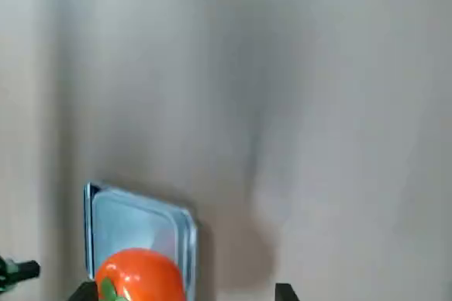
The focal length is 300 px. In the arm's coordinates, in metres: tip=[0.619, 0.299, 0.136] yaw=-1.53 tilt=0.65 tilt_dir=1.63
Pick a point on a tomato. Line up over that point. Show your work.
Tomato: at (139, 281)
Spot straight below the gripper: (288, 226)
Gap right in the image ≈ -0.090 m
Gap up in the image ≈ -0.040 m
Image right, in the arm's axes = (cos(yaw), sin(yaw)) = (cos(-1.53), sin(-1.53)) = (0.041, -0.999)
Image up, in the arm's axes = (-sin(yaw), cos(yaw)) = (0.999, 0.041)
Move = gap right × image right + gap up × image up = -0.090 × (0.041, -0.999) + (-0.040) × (0.999, 0.041) = (-0.044, 0.088) m
New position = tip + move = (0.619, 0.299) + (-0.044, 0.088) = (0.575, 0.387) m
Distance to move = √((-0.044)² + 0.088²) = 0.098 m
Lined up before moving (within 0.02 m)? 0.098 ≥ 0.02, so no
